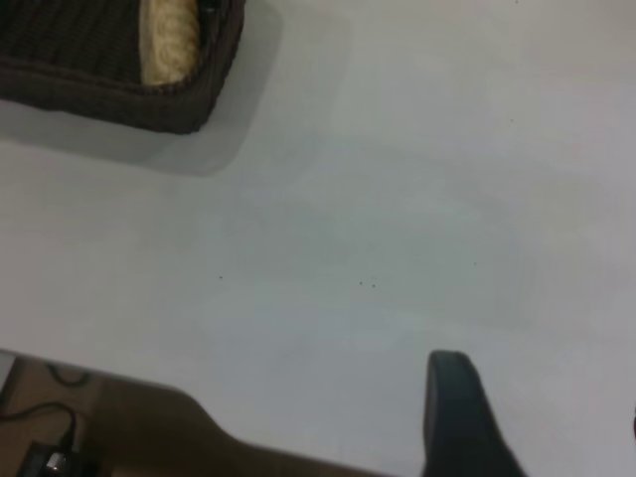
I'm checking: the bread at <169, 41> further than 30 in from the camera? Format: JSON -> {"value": false}
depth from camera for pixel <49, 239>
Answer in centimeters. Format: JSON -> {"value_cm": 48.0}
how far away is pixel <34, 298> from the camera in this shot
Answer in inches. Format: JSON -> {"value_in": 18.1}
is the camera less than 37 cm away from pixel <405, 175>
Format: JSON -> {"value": false}
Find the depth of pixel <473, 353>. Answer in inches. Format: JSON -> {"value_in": 16.8}
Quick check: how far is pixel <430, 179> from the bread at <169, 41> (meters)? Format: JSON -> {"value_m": 0.231}
